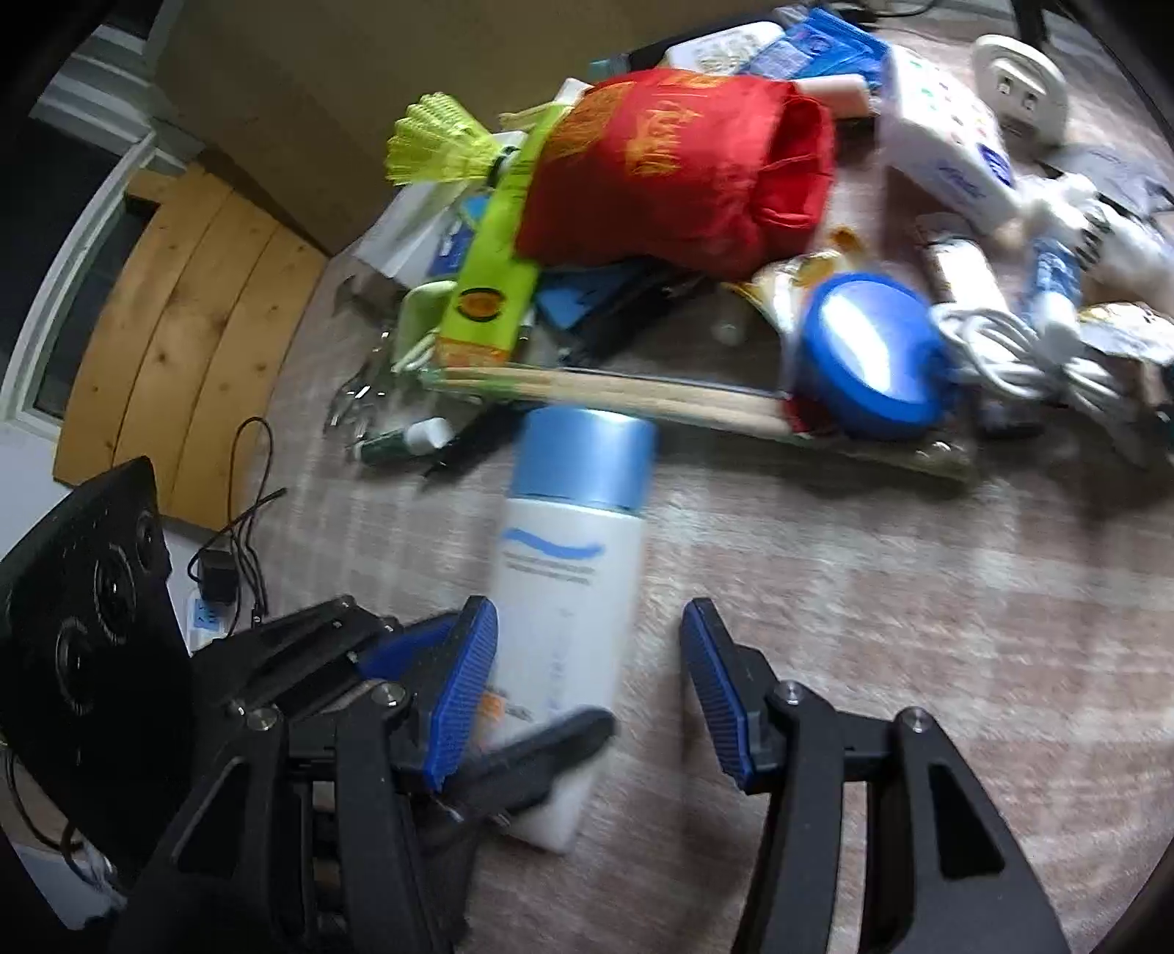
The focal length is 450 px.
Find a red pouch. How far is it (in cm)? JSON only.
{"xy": [695, 170], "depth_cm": 10.6}
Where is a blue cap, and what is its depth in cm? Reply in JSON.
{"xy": [577, 455], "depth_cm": 12.5}
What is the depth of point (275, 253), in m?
0.399
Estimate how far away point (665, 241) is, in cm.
12.3
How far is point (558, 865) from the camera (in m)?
0.121
